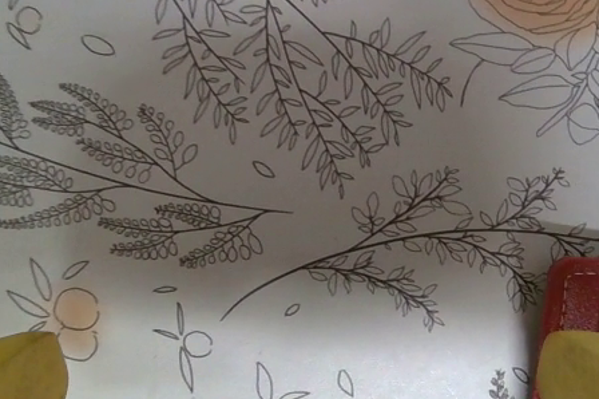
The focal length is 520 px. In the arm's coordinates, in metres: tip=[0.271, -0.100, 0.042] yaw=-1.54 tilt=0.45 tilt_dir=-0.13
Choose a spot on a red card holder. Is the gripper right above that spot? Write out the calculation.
Red card holder: pixel (579, 287)
Spot straight below the gripper: (312, 305)
Error right in the picture: about 0.062 m
Error up in the picture: about 0.004 m
Picture right, in the arm's axes = (cos(yaw), sin(yaw)) = (cos(-1.54), sin(-1.54)) = (0.031, -1.000)
Picture up, in the arm's axes = (-sin(yaw), cos(yaw)) = (1.000, 0.031)
Move = error right * picture right + error up * picture up = 0.062 * (0.031, -1.000) + 0.004 * (1.000, 0.031) = (0.006, -0.062) m
New position = tip + move = (0.271, -0.100) + (0.006, -0.062) = (0.277, -0.162) m
Distance to move = sqrt(0.006^2 + (-0.062)^2) = 0.062 m
Lined up (within 0.02 m)? 0.062 >= 0.02, so no
